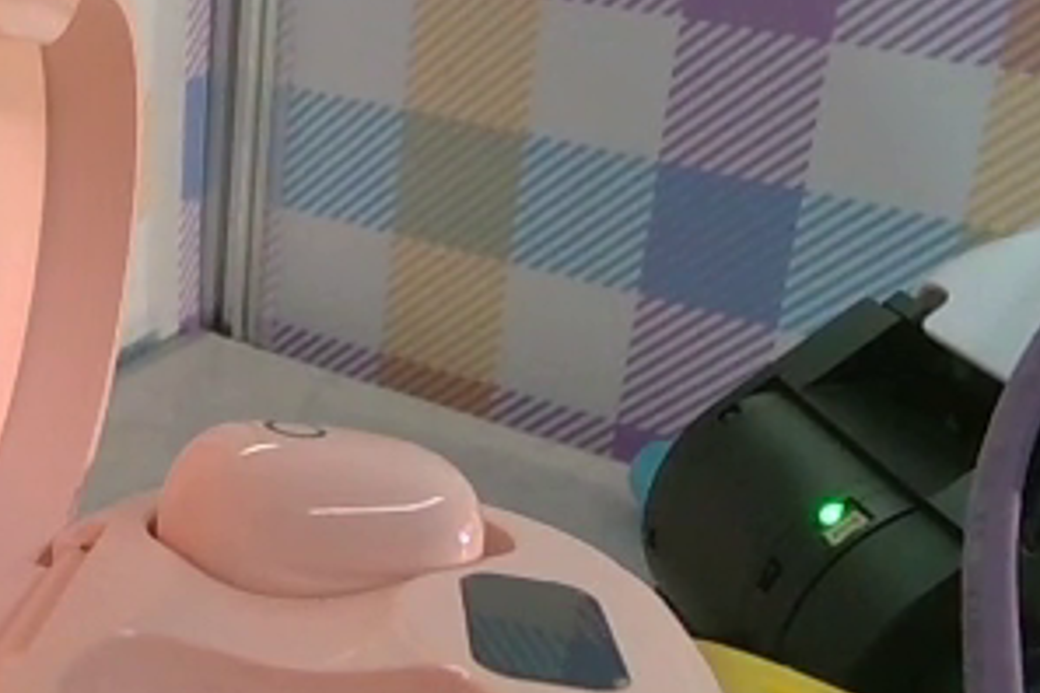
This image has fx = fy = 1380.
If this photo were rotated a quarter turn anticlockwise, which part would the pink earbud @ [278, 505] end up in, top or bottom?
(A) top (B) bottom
B
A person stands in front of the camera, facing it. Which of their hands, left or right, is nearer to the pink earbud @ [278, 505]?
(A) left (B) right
B
